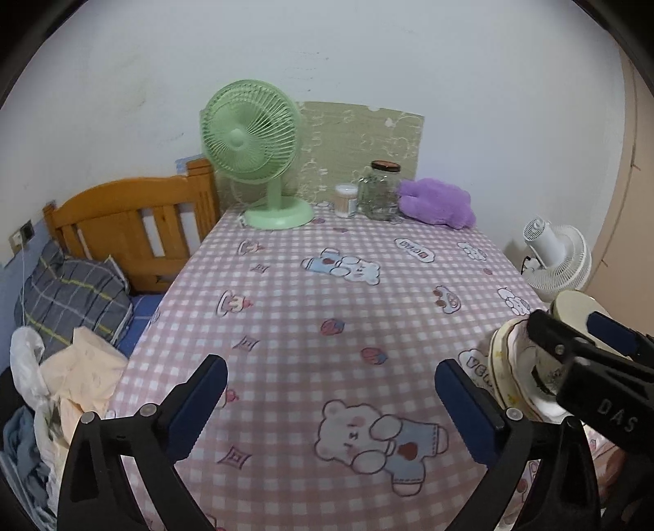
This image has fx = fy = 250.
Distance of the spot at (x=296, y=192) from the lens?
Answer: 25.7 inches
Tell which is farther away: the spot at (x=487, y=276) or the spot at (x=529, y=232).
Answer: the spot at (x=529, y=232)
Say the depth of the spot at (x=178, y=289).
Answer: 14.1 inches
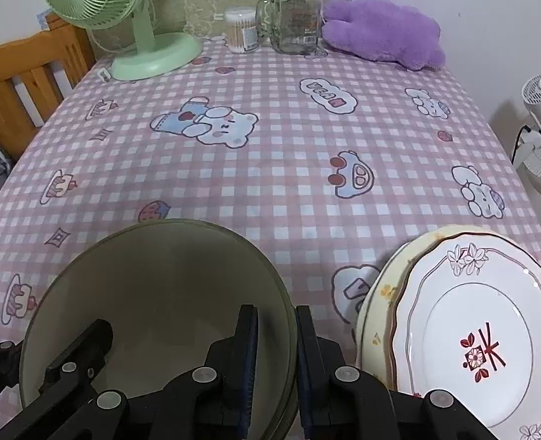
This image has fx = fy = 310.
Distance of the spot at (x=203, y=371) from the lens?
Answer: 3.0 inches
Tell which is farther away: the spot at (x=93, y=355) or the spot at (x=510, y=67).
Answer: the spot at (x=510, y=67)
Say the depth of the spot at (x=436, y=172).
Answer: 12.1 inches
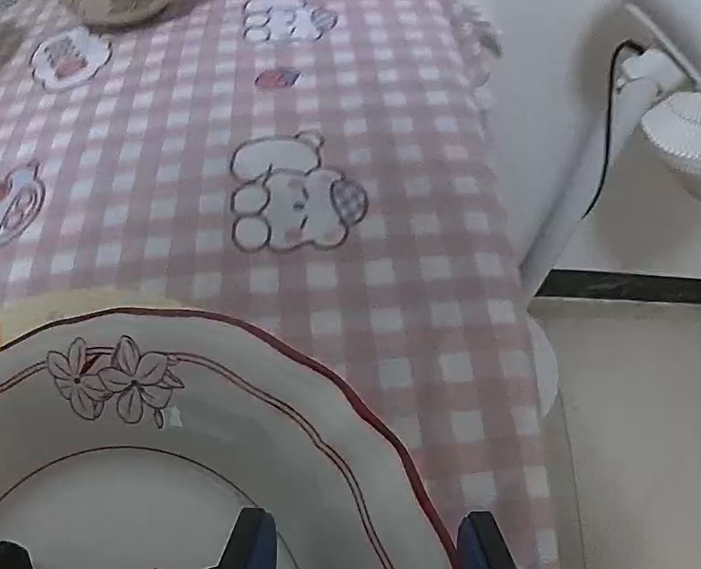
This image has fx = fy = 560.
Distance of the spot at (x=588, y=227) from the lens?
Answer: 36.6 inches
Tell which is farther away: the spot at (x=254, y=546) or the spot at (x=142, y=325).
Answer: the spot at (x=142, y=325)
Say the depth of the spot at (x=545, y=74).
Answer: 25.7 inches
